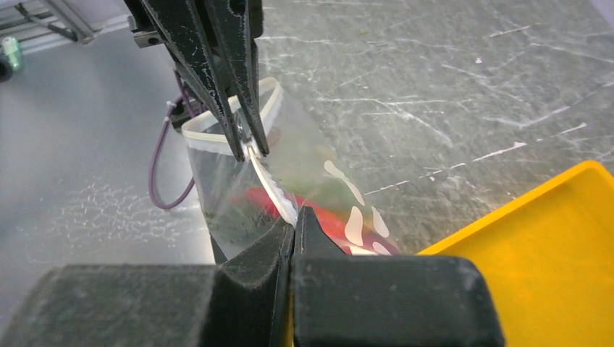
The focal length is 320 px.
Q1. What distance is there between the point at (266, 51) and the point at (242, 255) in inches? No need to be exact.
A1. about 24 inches

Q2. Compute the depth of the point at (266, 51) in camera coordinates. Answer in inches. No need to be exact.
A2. about 24 inches

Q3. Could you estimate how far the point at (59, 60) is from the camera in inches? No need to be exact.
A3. about 25 inches

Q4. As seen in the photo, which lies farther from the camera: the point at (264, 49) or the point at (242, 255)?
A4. the point at (264, 49)

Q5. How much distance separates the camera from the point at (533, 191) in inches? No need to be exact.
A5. about 17 inches

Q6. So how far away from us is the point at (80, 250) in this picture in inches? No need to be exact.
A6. about 20 inches

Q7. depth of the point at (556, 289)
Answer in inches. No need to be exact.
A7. about 18 inches

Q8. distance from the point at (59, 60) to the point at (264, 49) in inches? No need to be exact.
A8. about 17 inches

